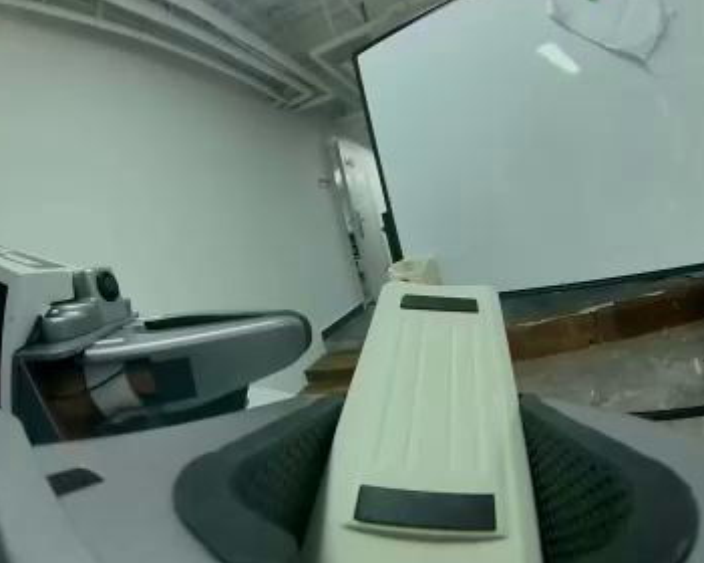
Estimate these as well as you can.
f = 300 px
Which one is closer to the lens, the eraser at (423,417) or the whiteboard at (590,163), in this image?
The eraser, I think.

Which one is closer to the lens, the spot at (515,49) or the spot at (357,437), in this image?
The spot at (357,437), I think.

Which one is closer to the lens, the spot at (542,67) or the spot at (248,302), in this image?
The spot at (542,67), I think.

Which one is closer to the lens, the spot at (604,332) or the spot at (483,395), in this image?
The spot at (483,395), I think.

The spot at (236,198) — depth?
93.7 inches, roughly.

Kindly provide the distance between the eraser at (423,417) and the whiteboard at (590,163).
Approximately 31.2 inches.

